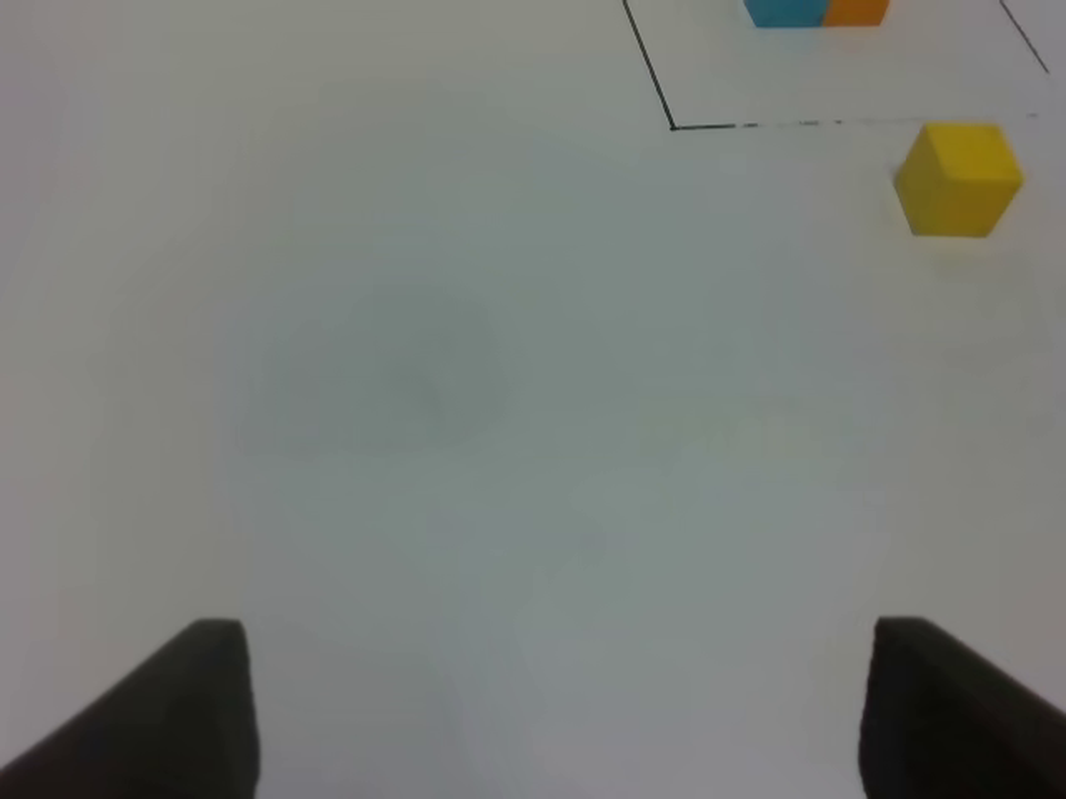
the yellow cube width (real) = 59 mm.
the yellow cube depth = 477 mm.
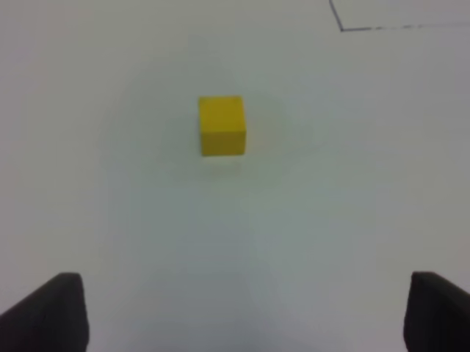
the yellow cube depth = 375 mm.
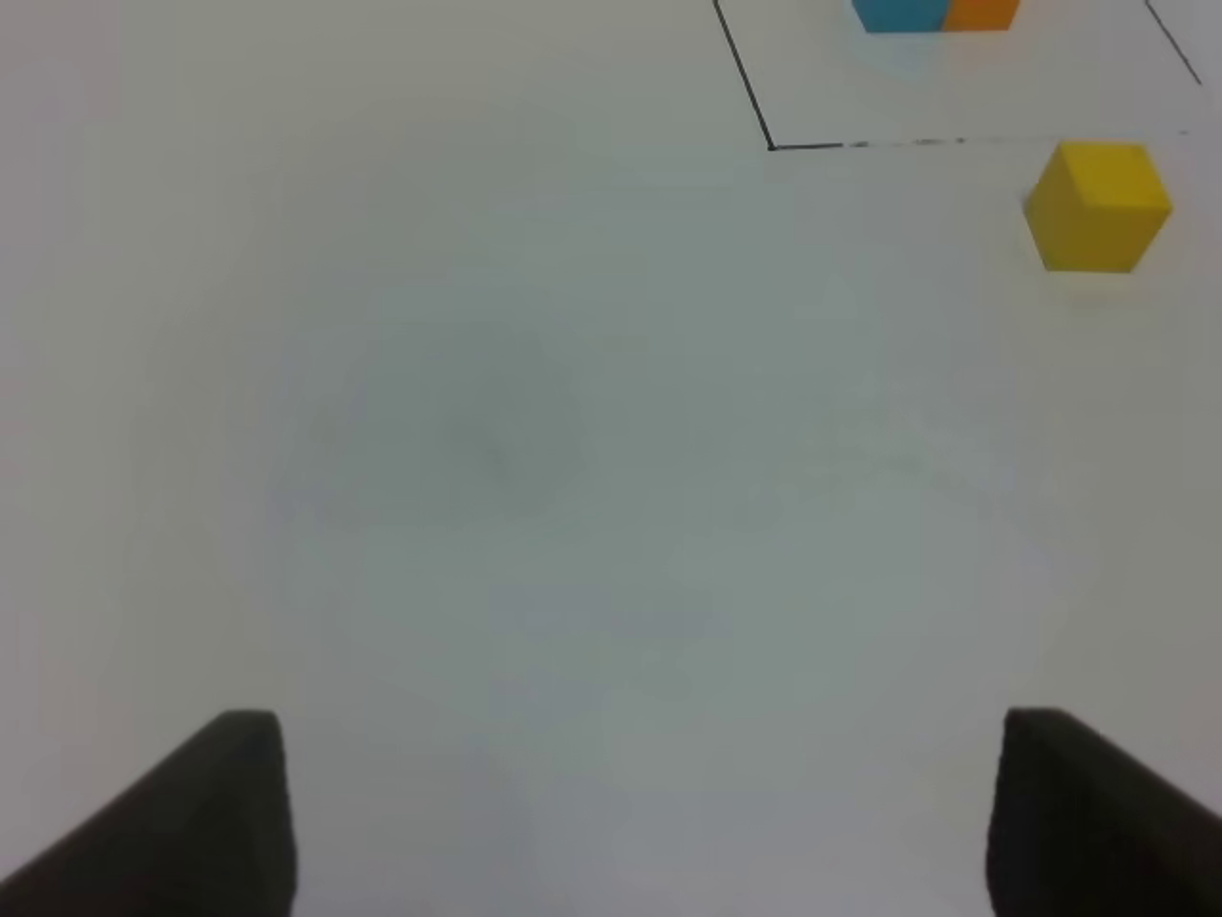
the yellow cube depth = 477 mm.
